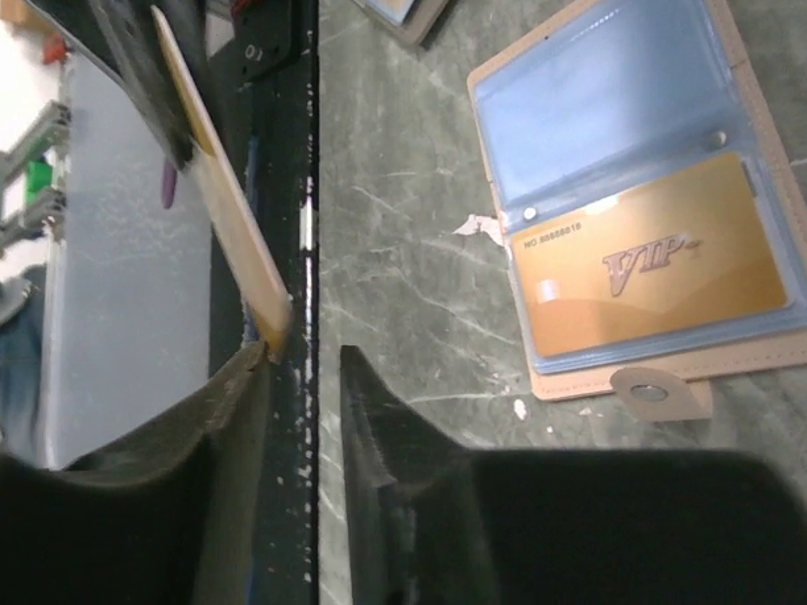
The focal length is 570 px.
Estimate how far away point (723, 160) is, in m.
0.20
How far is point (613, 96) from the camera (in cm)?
22.2
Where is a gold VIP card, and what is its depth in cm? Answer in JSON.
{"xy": [648, 265], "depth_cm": 21.2}
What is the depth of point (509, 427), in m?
0.25
